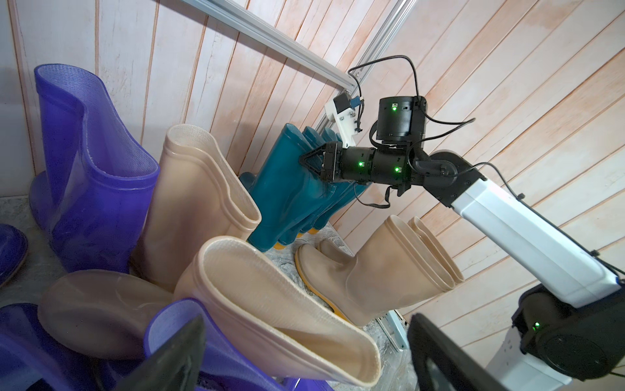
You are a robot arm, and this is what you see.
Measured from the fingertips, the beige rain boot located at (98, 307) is 28.0 centimetres away.
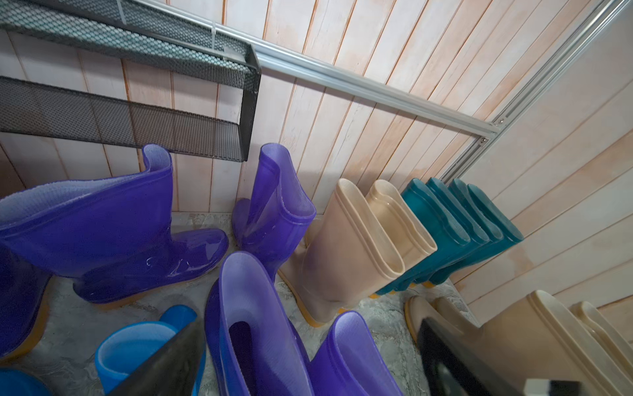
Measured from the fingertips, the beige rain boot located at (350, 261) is 24.7 centimetres away.
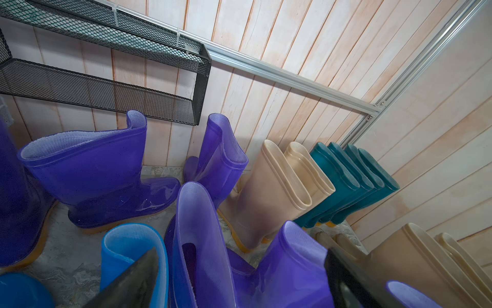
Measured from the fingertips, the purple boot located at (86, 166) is 27.8 centimetres away.
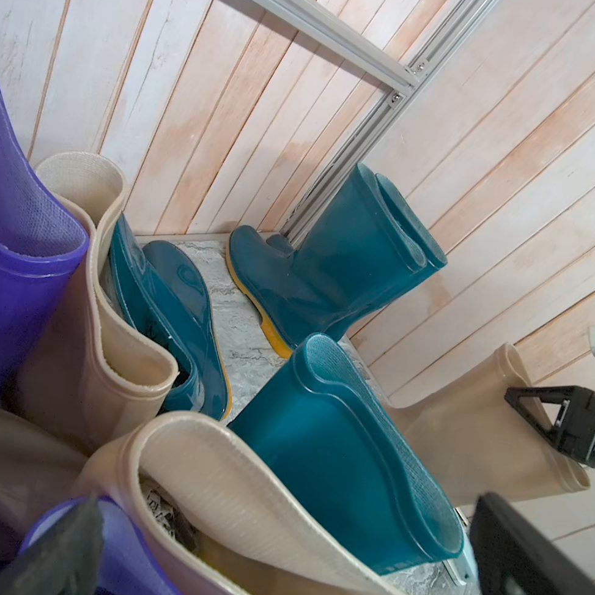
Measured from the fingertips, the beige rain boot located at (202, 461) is 7.1 centimetres away.
